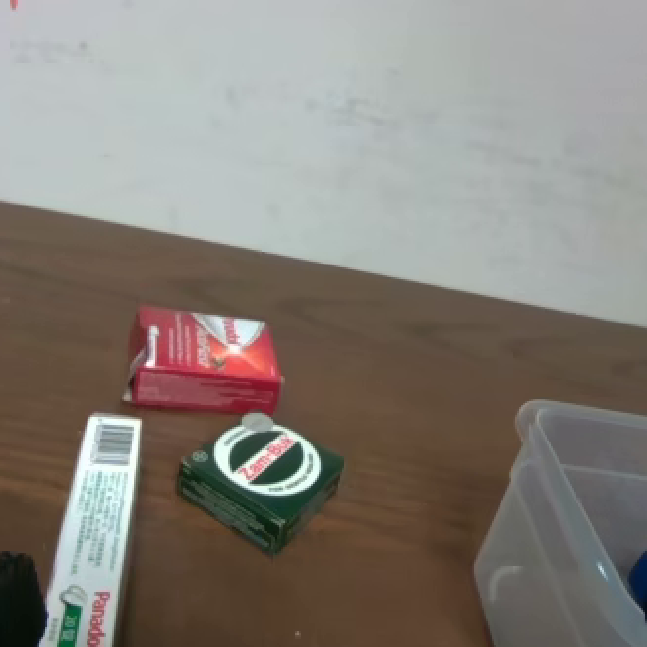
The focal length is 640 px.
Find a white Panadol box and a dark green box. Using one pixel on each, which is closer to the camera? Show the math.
White Panadol box: at (85, 587), depth ≈ 21.7 cm
Dark green box: at (260, 478), depth ≈ 31.9 cm
Comparison: 21.7 < 31.9
Closer to the camera: white Panadol box
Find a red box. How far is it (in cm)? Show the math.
Pixel: (203, 366)
Opposite edges: (130, 354), (277, 368)
Size in pixels = √((277 − 130)² + (368 − 354)²) = 148 px
True size ≈ 8.8 cm
Depth = focal length × true size / size in pixels = 640 × 8.8 / 148 = 38.1 cm
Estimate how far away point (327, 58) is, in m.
0.53
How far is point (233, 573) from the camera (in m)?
0.30
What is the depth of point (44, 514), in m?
0.30
